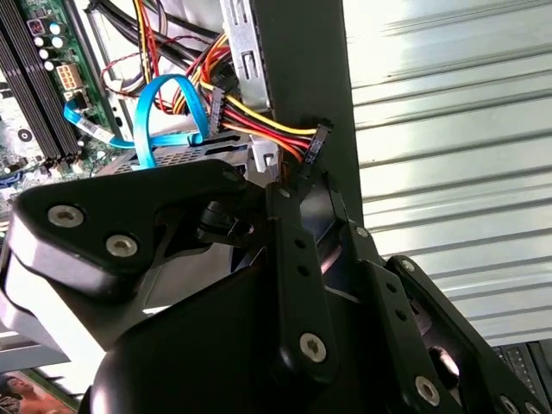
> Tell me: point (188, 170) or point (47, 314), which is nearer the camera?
It looks like point (47, 314) is nearer.
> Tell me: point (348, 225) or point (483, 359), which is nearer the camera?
It looks like point (483, 359) is nearer.
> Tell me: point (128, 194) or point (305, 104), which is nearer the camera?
It looks like point (128, 194) is nearer.
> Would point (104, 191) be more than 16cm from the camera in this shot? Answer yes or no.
no
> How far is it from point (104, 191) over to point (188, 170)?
About 2.8cm, straight-line.
